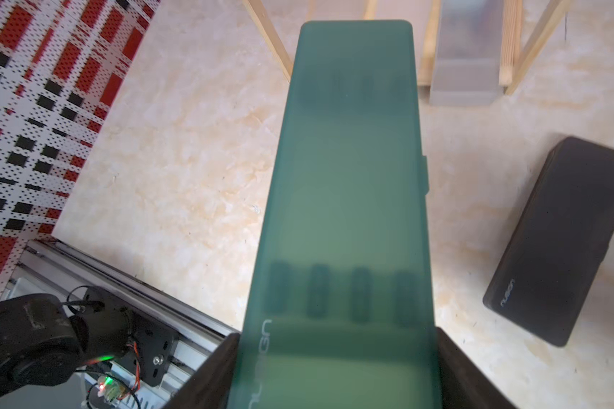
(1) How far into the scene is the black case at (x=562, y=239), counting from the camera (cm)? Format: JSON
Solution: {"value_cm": 24.3}
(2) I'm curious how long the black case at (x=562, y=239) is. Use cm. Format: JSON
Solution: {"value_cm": 20.1}
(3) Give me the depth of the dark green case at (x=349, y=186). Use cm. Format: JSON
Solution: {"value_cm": 11.0}
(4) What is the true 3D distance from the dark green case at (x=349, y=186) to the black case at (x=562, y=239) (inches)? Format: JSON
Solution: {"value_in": 10.4}
